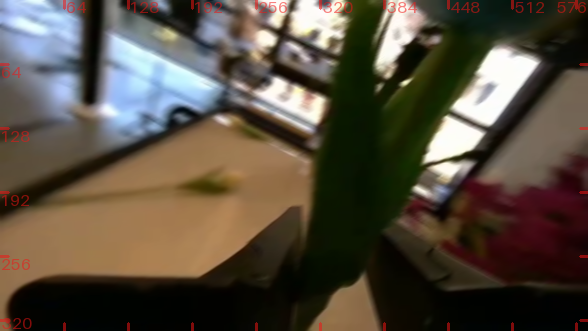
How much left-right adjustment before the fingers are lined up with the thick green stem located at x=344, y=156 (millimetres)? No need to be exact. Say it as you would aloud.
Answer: Two millimetres right.
